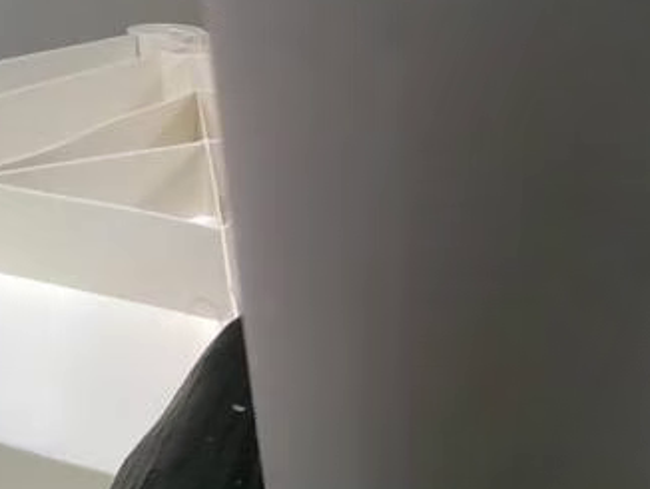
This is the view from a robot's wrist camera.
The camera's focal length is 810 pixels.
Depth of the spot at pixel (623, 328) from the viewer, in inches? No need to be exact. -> The spot at pixel (623, 328) sits about 2 in away.
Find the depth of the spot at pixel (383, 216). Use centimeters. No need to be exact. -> It's 5 cm away.
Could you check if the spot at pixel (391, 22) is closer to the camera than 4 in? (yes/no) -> yes
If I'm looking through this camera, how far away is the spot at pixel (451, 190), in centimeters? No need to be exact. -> The spot at pixel (451, 190) sits about 5 cm away.
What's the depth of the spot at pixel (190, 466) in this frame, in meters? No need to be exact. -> Somewhere near 0.06 m.
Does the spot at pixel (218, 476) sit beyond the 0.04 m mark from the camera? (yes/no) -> yes
